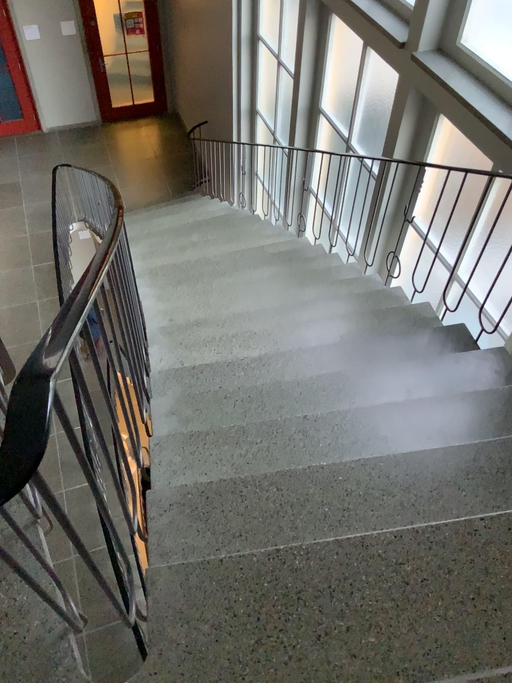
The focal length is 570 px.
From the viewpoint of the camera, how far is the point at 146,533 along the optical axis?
1633 millimetres

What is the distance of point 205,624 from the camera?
4.40ft

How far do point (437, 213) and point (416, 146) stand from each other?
461 millimetres

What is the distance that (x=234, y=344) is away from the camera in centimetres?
303

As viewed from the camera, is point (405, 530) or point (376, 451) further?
point (376, 451)

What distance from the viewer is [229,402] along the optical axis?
94.3 inches

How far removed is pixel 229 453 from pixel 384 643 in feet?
2.78

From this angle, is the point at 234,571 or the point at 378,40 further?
the point at 378,40

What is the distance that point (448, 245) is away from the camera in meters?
3.55

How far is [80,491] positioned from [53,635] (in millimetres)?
575

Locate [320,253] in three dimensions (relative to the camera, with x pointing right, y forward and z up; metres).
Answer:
(0.54, 4.68, 0.67)

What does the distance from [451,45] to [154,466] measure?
2.85m

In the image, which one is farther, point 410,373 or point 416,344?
point 416,344

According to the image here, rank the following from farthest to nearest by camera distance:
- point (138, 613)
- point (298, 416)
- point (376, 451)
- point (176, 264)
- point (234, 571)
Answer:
1. point (176, 264)
2. point (298, 416)
3. point (376, 451)
4. point (234, 571)
5. point (138, 613)

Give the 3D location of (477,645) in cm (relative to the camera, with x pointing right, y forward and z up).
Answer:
(52, 133, -73)

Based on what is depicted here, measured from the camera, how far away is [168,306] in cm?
378

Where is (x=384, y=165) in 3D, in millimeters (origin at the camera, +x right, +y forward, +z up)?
(878, 3846, 1148)

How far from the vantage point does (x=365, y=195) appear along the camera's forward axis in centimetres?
430

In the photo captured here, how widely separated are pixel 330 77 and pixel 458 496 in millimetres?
3868

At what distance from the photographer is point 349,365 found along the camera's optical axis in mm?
2637

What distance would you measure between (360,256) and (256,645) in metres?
3.33

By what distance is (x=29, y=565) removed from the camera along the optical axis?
3.53ft

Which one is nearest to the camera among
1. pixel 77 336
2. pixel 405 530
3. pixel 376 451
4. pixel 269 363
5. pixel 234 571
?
pixel 77 336
